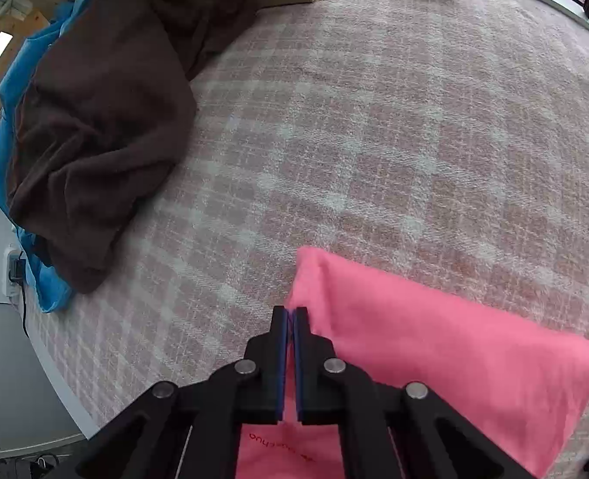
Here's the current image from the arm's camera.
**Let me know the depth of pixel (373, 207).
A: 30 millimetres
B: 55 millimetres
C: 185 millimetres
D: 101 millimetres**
C: 185 millimetres

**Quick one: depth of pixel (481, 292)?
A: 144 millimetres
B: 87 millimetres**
A: 144 millimetres

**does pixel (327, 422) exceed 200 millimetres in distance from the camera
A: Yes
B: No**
B: No

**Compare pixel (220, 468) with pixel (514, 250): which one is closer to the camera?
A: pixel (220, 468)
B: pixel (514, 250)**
A: pixel (220, 468)

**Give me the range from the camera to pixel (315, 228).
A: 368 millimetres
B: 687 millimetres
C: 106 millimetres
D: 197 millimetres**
D: 197 millimetres

